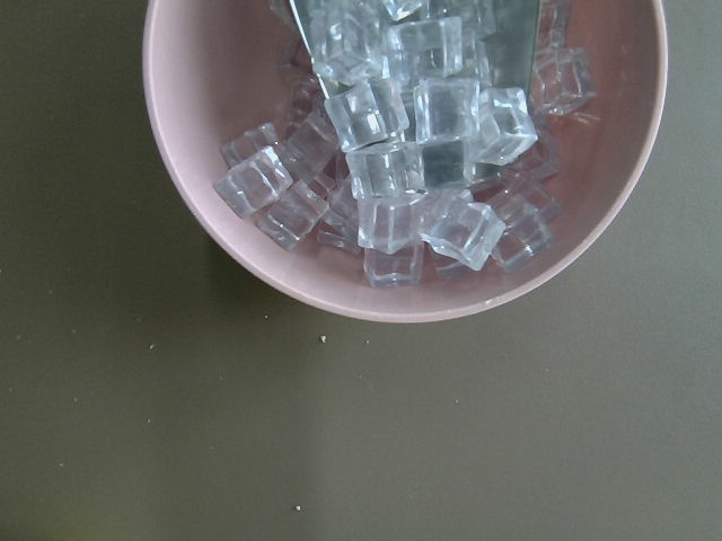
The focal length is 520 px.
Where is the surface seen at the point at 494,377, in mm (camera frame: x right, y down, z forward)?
(76, 62, 300)

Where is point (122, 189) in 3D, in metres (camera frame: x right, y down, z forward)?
(-0.137, -0.045, 0.298)

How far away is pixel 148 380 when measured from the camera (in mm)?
302

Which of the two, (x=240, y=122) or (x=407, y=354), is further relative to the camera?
(x=407, y=354)

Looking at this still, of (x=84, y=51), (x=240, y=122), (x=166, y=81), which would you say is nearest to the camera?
(x=166, y=81)

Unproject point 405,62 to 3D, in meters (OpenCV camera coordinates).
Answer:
(0.017, -0.080, 0.203)

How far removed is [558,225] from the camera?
224 millimetres

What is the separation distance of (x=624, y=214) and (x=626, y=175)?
0.105 meters

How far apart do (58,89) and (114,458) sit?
215 millimetres

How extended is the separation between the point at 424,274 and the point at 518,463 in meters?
0.138

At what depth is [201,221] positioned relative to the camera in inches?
7.88

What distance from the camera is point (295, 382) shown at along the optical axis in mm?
301

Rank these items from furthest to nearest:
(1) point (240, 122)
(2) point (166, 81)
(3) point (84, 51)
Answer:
(3) point (84, 51), (1) point (240, 122), (2) point (166, 81)

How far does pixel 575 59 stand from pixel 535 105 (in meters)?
0.028

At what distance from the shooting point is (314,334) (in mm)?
300

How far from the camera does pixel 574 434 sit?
0.301 metres

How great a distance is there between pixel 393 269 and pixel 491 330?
91 mm

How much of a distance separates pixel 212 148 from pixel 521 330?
0.635ft

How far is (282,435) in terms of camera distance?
0.991 ft

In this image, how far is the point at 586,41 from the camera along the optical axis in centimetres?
23.8

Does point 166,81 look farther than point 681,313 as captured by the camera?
No

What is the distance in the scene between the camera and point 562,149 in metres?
0.253

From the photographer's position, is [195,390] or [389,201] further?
[195,390]
